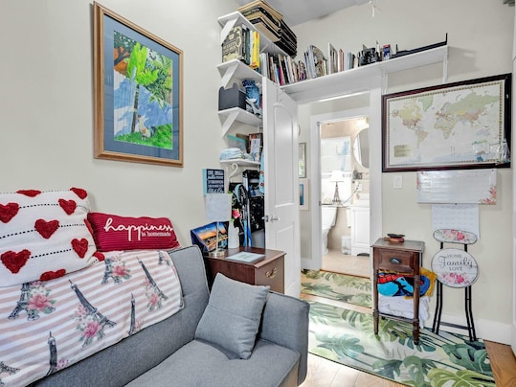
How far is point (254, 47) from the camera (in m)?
2.193
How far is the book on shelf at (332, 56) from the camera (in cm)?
239.6
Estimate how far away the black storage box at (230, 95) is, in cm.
212.3
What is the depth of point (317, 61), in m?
2.467
